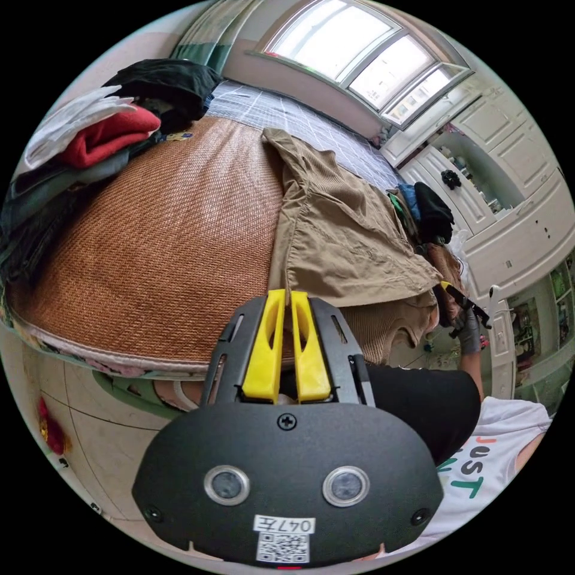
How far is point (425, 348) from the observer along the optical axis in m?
2.371

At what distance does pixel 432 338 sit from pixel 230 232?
138.65 inches

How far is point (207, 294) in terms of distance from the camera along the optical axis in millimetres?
308

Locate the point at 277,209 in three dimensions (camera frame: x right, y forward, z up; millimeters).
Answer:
(-40, 498, 264)

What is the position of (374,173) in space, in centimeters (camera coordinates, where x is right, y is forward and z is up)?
(100.7, 156.4, 141.7)

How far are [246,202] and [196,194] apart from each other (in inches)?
5.75

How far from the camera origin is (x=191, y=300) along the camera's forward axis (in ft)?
0.957

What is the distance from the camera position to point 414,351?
219.9cm

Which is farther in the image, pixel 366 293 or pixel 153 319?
pixel 366 293

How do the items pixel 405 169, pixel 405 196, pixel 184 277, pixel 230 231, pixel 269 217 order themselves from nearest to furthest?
pixel 184 277
pixel 230 231
pixel 269 217
pixel 405 196
pixel 405 169

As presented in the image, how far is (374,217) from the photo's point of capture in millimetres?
906

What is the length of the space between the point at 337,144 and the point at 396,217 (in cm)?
123.7

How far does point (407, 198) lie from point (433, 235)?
0.387 metres

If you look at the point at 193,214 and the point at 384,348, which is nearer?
the point at 193,214

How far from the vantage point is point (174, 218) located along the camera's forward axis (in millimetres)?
316

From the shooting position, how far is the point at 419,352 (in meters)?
2.283

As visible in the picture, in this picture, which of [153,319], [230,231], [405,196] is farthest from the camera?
[405,196]

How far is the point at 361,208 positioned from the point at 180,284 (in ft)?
3.076

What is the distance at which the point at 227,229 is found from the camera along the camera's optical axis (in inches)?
14.93

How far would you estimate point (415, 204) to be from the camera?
41.48 inches

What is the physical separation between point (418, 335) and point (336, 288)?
24.24 inches

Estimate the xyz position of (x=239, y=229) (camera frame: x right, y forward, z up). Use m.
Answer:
(-0.126, 0.395, 0.157)

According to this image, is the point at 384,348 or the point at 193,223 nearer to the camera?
the point at 193,223
